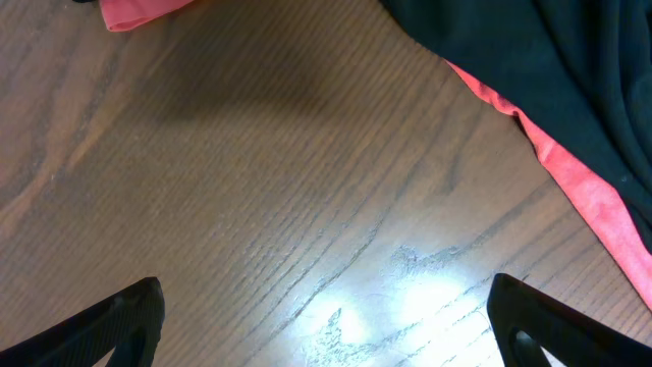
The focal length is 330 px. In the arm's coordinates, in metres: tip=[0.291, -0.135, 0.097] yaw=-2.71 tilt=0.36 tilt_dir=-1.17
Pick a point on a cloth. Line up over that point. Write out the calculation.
Cloth: at (557, 52)
Going straight down, the gripper lands at: (321, 227)
Offset right in the image ≈ 0.130 m
Offset up in the image ≈ 0.100 m
Image right, in the arm's axes = (cos(yaw), sin(yaw)) = (cos(-2.71), sin(-2.71)) = (-0.908, -0.418)
Image up, in the arm's axes = (-sin(yaw), cos(yaw)) = (0.418, -0.908)
Move = offset right × image right + offset up × image up = 0.130 × (-0.908, -0.418) + 0.100 × (0.418, -0.908) = (-0.076, -0.145) m
Goal = tip + move = (0.291, -0.135) + (-0.076, -0.145) = (0.215, -0.280) m
Distance to move = √((-0.076)² + (-0.145)²) = 0.164 m
Lined up already (within 0.02 m)? 0.164 ≥ 0.02, so no
